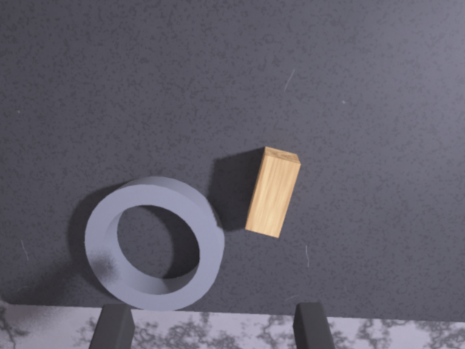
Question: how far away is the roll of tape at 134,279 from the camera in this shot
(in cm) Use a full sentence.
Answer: The depth at the roll of tape is 28.6 cm.

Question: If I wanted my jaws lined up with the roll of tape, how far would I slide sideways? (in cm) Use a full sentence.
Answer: The lateral offset of the roll of tape from the gripper fingertips is 7.1 cm left.

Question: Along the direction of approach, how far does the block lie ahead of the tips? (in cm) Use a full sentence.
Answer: Along the gripper's pointing direction, the block lies ahead of the fingertips by 10.3 cm.

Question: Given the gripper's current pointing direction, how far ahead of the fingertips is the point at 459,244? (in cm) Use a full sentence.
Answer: Looking down the gripper's axis, the fingertips are behind the point at 459,244 by 10.4 cm.

